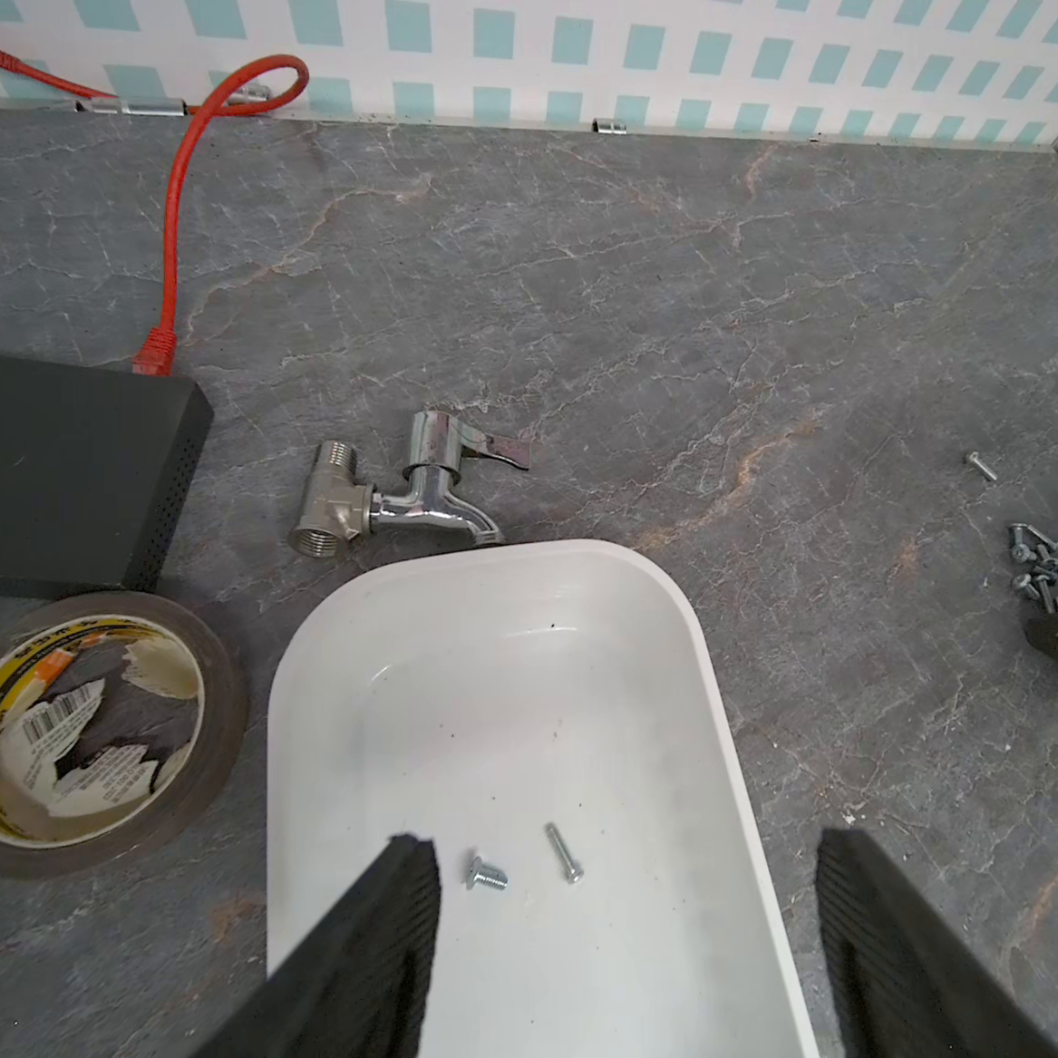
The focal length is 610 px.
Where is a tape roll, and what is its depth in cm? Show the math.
Pixel: (22, 818)
Edges: (43, 608), (113, 858)
Size in the image = sqrt((113 - 43)^2 + (858 - 608)^2) = 260 px
True size: about 9.7 cm
Depth = focal length * true size / size in the image = 610 * 9.7 / 260 = 22.8 cm
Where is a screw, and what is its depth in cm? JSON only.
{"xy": [480, 874], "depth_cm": 25.0}
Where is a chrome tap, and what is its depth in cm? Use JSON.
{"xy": [348, 508], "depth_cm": 28.7}
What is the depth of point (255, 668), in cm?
27.0
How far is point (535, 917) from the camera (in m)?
0.251
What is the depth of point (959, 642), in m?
0.360
